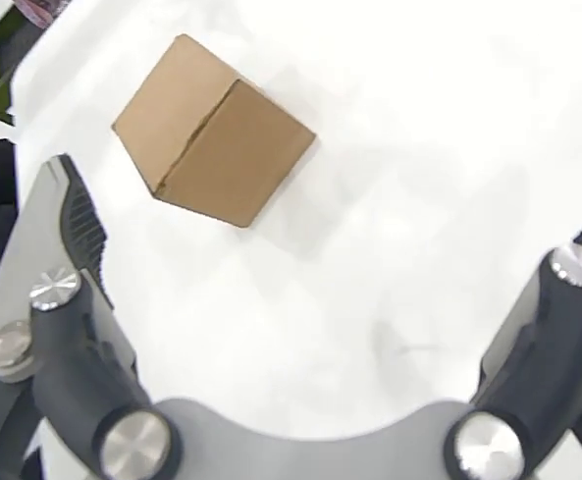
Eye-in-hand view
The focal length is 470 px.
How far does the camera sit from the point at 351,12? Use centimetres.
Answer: 31.8 cm
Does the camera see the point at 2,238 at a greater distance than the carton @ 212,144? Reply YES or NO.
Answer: YES
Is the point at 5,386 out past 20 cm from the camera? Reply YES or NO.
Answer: NO
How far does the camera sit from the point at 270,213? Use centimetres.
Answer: 32.5 cm
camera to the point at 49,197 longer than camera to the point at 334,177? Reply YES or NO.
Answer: NO
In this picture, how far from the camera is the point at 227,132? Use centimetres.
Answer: 26.9 cm
